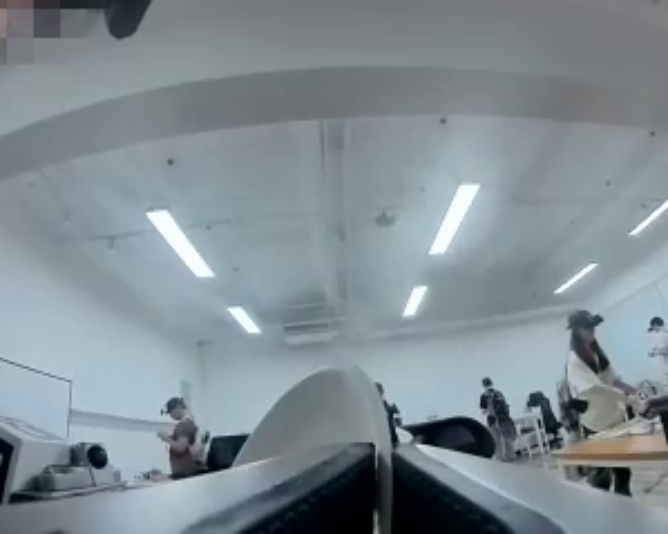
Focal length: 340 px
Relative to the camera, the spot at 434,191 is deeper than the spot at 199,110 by 3.00 m.
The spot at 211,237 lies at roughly 4.26 m from the camera.
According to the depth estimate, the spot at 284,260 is 4.90 m from the camera.
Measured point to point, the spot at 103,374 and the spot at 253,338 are 2.78 m apart.
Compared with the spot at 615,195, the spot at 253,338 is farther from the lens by 1.92 m.
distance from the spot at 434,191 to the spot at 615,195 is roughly 3.32 m
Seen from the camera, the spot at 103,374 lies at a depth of 3.97 m.
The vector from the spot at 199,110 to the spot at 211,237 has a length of 3.26 m.
